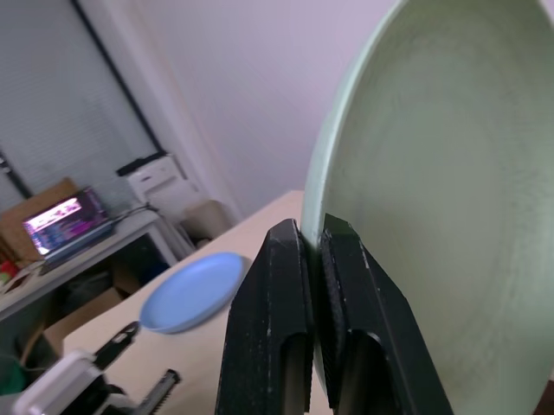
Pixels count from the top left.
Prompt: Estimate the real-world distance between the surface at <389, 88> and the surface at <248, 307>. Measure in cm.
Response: about 9.3 centimetres

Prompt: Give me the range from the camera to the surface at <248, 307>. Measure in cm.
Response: about 6.5 centimetres

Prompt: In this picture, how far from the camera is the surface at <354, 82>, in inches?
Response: about 3.2 inches

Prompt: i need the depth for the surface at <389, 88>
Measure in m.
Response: about 0.119 metres

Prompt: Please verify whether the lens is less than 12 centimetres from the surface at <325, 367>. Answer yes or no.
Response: yes

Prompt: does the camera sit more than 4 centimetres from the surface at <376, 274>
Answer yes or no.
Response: yes

